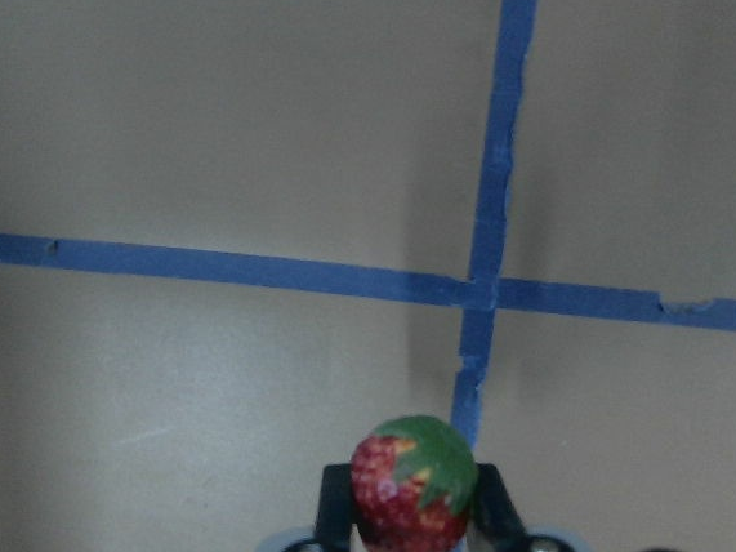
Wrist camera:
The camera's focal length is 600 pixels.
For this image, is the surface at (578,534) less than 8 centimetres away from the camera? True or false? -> False
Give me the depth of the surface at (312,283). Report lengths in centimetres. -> 18.9 centimetres
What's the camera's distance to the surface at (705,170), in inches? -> 7.0 inches
